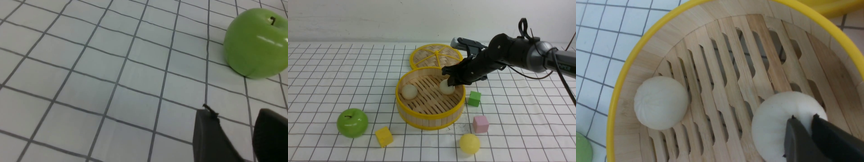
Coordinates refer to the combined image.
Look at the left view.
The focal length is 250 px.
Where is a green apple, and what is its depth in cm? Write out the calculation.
Position in the image: (261, 42)
Edge pixels: (243, 75), (277, 14)
Apparent size = √((277 − 243)² + (75 − 14)²) = 70 px
Actual size ≈ 7.8 cm
Distance from the camera = focal length × actual size / apparent size = 250 × 7.8 / 70 = 27.9 cm
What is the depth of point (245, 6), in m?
0.43
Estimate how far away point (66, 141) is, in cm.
20.8
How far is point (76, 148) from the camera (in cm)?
20.6
